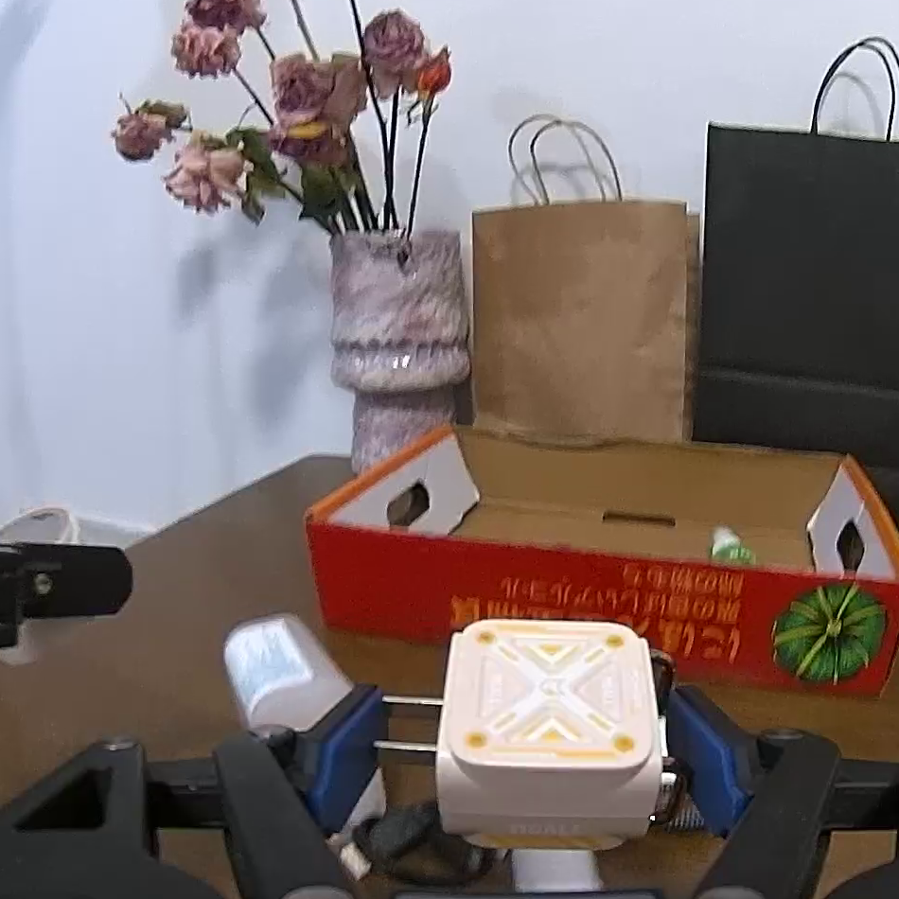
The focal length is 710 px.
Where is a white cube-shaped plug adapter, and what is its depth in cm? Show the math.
Pixel: (551, 716)
Opposite edges: (438, 733), (659, 735)
Size in pixels = sqrt((659 - 438)^2 + (735 - 733)^2) = 221 px
Physical size: about 3.8 cm
Depth = focal length * physical size / size in pixels = 710 * 3.8 / 221 = 12.2 cm
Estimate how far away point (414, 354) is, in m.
0.612
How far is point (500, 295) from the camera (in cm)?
63.4
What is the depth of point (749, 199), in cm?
48.1
